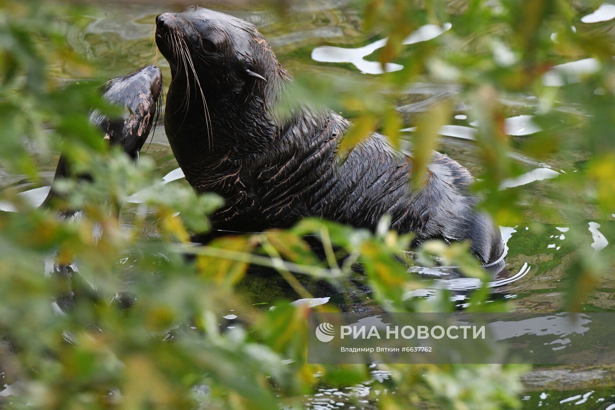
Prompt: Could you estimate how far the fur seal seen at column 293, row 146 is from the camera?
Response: 8.5 ft

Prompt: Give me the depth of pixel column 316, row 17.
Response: 12.3 ft

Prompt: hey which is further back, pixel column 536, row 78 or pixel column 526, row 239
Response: Pixel column 526, row 239

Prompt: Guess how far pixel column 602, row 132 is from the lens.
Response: 4.2 ft

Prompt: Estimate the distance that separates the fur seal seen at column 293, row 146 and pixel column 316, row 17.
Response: 4.1 ft

